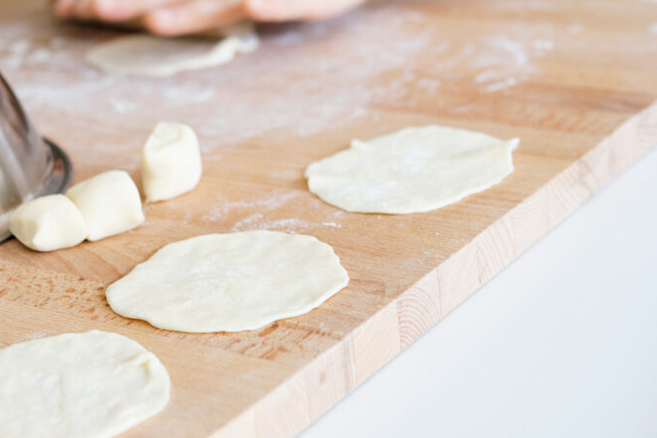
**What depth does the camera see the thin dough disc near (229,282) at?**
0.588 meters

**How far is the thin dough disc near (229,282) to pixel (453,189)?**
0.110 meters

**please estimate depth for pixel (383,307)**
0.566 meters

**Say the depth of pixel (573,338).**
0.605 meters

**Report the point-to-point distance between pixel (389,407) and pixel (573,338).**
0.091 meters

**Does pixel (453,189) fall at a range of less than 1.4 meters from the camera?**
yes

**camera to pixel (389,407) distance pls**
0.565 meters

